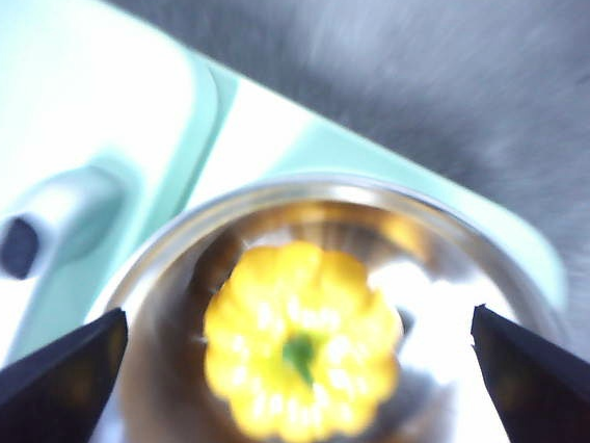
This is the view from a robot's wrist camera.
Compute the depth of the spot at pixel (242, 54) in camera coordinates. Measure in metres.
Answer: Roughly 0.264 metres.
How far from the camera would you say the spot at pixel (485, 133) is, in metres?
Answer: Maybe 0.261 metres.
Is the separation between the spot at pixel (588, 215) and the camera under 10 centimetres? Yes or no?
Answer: No.
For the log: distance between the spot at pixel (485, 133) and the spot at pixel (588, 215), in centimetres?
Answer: Somewhere around 7.4 centimetres.
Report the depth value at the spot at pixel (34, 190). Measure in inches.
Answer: 6.3 inches or so.
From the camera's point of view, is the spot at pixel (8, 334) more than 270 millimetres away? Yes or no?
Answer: No.
